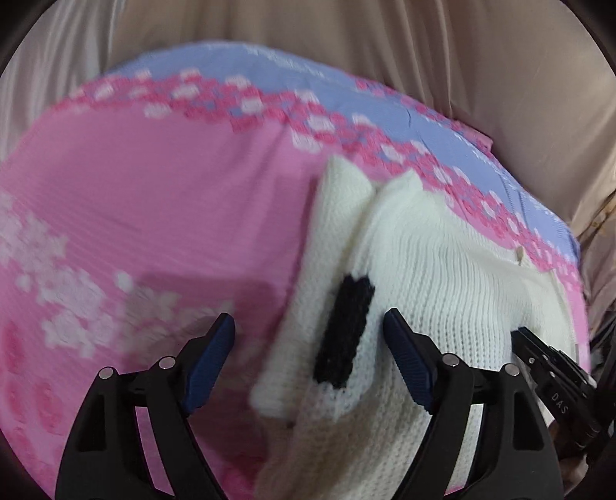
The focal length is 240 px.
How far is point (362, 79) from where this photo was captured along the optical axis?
0.434m

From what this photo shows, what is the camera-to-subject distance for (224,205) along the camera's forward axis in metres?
0.158

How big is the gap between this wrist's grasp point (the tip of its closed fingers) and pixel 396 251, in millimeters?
67

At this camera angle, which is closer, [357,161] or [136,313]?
[136,313]

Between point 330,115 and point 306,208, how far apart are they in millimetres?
176

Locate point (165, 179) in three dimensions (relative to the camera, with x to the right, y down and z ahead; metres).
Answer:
(-0.111, -0.055, 0.156)

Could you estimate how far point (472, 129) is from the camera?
45.5 cm

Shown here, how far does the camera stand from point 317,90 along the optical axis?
0.297 meters

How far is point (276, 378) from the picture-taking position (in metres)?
0.097

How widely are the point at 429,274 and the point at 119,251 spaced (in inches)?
8.01

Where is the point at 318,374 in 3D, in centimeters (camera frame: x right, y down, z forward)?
(0.5, 5.3, 9.1)

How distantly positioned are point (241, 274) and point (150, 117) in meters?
0.222

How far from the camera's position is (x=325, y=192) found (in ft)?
0.520

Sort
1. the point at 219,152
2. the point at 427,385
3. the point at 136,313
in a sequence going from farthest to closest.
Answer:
the point at 219,152 > the point at 136,313 > the point at 427,385

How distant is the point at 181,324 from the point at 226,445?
0.069 meters

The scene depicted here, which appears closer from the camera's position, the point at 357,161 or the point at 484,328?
the point at 484,328

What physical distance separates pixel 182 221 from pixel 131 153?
0.350 feet

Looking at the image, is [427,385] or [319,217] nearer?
[427,385]

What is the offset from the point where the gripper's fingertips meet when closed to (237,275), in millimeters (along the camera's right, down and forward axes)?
(-40, -19, 4)

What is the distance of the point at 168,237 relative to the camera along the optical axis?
0.436ft

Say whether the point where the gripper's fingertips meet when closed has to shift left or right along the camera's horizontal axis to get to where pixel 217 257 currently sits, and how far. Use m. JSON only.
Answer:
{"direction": "left", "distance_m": 0.054}

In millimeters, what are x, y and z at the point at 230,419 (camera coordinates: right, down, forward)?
(-38, 85, 91)

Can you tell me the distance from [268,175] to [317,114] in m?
0.145

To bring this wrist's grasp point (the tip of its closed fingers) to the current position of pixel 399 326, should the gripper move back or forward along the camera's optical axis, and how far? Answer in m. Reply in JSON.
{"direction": "back", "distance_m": 0.034}

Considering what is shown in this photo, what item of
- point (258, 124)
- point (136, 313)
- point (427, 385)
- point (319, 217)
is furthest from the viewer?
point (258, 124)

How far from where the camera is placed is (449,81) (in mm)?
371

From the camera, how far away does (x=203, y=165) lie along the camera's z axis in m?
0.174
